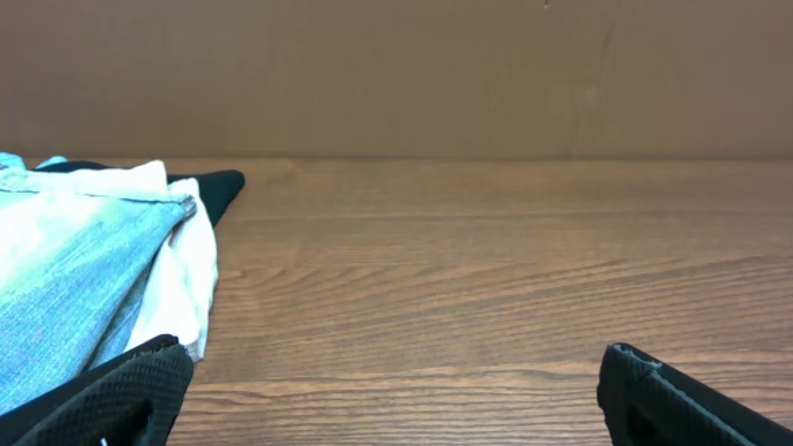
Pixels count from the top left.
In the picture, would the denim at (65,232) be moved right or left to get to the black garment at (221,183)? Right.
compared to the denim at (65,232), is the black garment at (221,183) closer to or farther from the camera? Farther.
